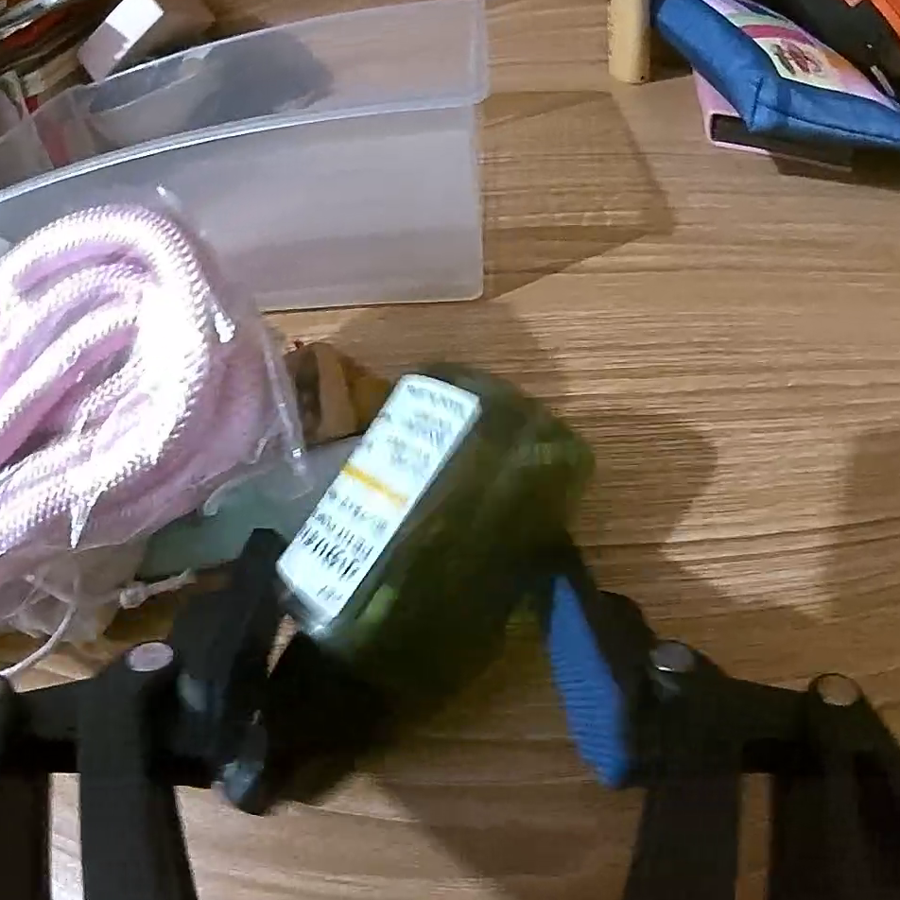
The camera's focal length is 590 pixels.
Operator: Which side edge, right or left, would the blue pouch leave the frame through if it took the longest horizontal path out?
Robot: left
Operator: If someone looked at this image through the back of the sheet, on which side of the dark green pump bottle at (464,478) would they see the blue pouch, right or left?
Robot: left
